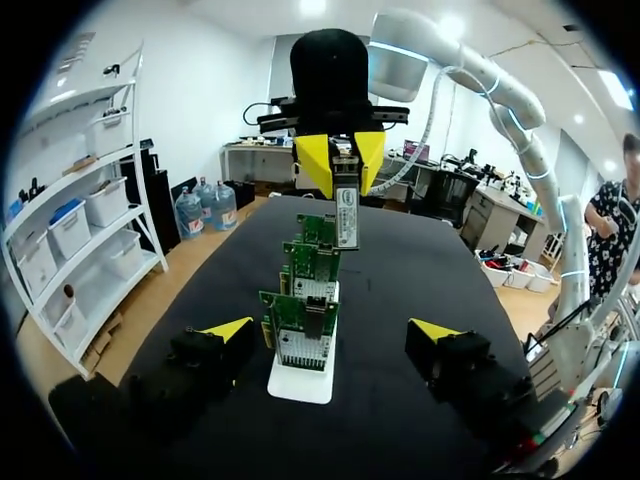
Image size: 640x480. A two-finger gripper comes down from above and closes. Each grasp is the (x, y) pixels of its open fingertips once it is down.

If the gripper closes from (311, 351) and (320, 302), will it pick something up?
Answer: Yes

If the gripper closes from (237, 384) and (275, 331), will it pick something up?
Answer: No

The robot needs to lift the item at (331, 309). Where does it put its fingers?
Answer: [[250, 317], [347, 323]]

